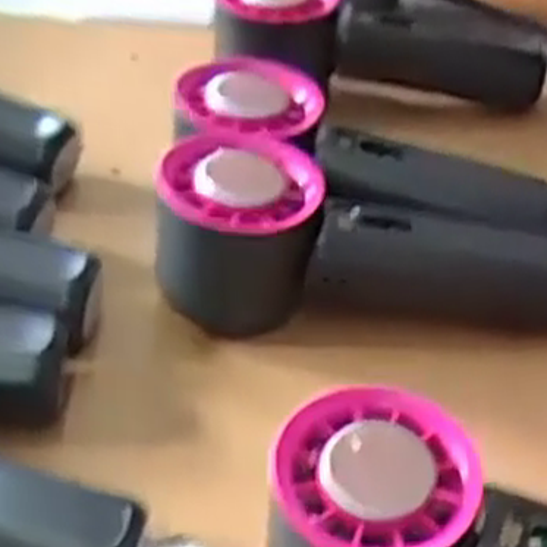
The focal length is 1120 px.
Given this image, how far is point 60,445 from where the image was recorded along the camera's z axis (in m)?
0.374

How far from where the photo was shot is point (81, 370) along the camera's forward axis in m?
0.407

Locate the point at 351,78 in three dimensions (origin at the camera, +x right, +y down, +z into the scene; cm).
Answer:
(3.7, -9.2, 54.3)

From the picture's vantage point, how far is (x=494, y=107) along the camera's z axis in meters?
0.548

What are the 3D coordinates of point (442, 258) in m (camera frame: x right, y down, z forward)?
(0.062, -0.005, 0.414)

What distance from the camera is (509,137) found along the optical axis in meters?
0.544

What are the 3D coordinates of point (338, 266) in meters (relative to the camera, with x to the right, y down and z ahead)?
(0.023, -0.003, 0.406)

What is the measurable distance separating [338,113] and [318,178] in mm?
158

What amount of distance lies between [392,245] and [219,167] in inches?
2.68

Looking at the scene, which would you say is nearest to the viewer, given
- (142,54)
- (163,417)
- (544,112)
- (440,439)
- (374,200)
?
(440,439)

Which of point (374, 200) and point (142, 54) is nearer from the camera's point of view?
point (374, 200)

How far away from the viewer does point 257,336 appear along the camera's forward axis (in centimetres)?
41.8

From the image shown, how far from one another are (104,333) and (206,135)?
81mm

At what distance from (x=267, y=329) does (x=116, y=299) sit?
2.33 inches

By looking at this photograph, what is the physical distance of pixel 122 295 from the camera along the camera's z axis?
435 millimetres

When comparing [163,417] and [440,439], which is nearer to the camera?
[440,439]

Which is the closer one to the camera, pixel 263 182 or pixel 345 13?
pixel 263 182

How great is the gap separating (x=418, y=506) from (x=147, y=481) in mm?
110

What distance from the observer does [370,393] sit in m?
0.318

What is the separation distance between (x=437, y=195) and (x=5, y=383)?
17.7cm

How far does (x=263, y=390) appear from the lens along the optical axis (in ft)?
1.297

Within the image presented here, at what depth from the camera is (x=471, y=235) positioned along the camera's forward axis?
421 mm

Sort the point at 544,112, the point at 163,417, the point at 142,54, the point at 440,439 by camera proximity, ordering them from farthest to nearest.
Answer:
the point at 142,54 > the point at 544,112 > the point at 163,417 > the point at 440,439
